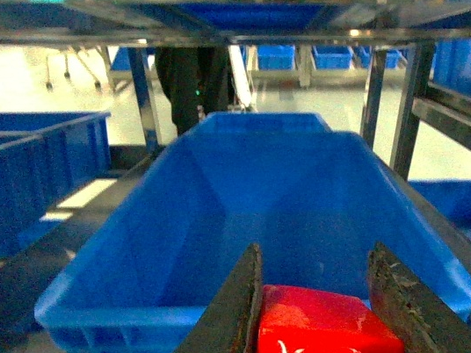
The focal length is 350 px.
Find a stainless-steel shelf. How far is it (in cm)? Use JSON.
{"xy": [374, 96], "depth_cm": 101.7}
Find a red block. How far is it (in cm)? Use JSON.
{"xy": [327, 335], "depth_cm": 7.1}
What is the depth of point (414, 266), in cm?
34.9
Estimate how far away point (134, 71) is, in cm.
98.2
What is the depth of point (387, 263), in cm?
8.3
